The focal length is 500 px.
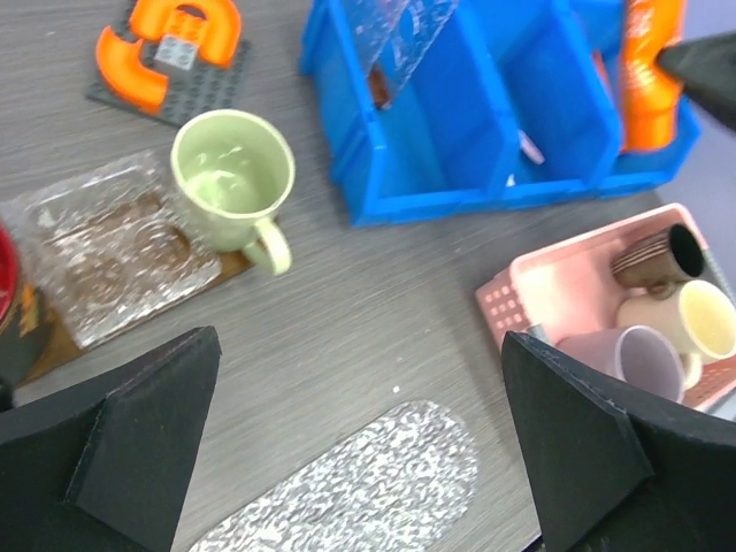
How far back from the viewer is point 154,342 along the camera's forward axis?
0.410 m

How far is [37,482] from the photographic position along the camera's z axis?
0.067 m

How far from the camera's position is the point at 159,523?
0.107m

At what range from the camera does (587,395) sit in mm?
92

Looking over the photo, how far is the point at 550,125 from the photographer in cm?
62.2

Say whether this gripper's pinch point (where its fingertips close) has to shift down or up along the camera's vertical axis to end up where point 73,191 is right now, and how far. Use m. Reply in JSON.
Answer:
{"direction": "up", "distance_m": 0.074}

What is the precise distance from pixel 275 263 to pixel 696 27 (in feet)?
2.143

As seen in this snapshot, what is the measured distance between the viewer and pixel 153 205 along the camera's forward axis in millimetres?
339

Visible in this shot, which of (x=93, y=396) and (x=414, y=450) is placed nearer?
(x=93, y=396)

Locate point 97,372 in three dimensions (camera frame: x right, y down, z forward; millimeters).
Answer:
(-213, 75, 388)

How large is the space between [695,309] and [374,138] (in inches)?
16.61

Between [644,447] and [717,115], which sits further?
[717,115]

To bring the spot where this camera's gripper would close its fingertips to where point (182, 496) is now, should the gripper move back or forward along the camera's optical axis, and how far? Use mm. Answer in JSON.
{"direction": "back", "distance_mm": 28}

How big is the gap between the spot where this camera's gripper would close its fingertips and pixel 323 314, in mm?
326

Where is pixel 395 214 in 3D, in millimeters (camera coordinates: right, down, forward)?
(26, -60, 485)

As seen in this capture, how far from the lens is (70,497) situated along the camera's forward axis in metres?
0.075

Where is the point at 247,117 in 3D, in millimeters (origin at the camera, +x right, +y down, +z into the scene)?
(-91, -120, 376)

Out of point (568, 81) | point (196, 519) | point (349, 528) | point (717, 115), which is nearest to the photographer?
point (717, 115)

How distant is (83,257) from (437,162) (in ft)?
1.287

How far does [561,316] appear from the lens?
57.6 centimetres

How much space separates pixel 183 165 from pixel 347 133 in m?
0.154

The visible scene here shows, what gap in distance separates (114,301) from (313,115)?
0.314m

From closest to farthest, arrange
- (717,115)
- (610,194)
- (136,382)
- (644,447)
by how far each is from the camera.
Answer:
(644,447) < (136,382) < (717,115) < (610,194)

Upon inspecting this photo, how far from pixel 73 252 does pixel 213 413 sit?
0.171 m

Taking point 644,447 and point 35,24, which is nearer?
point 644,447

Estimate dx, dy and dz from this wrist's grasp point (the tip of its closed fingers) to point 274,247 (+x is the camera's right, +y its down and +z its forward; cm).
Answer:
(-6.5, -3.9, 21.4)

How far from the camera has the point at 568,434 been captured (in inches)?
3.93
